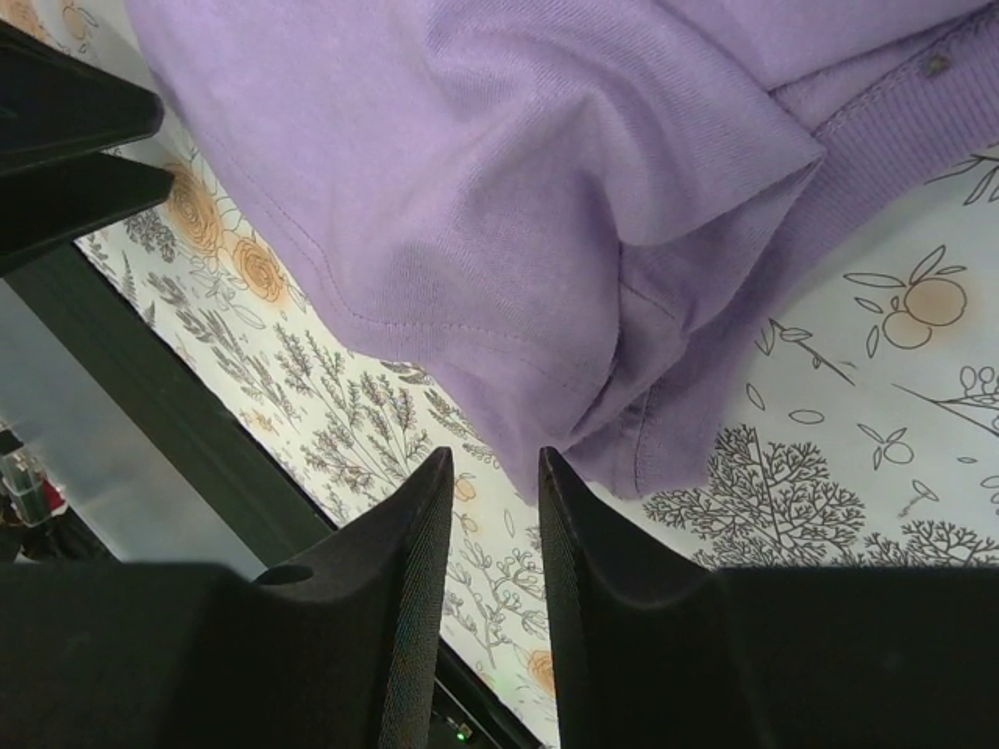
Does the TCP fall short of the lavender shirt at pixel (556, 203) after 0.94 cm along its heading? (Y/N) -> Y
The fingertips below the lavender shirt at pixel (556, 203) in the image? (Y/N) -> Y
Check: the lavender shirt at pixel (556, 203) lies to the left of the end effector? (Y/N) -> N
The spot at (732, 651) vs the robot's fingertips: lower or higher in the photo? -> lower
